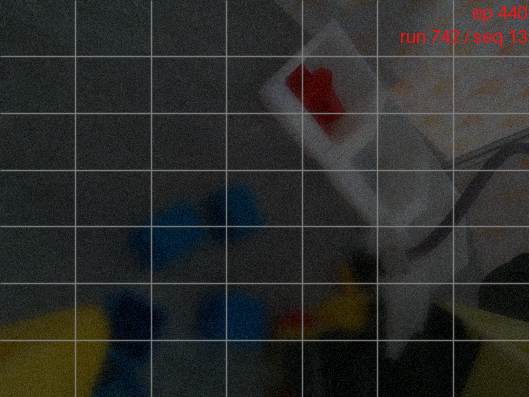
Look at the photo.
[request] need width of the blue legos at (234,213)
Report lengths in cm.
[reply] 4.4
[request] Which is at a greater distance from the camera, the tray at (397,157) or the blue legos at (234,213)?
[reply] tray
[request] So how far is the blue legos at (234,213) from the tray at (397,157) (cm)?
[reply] 36.5
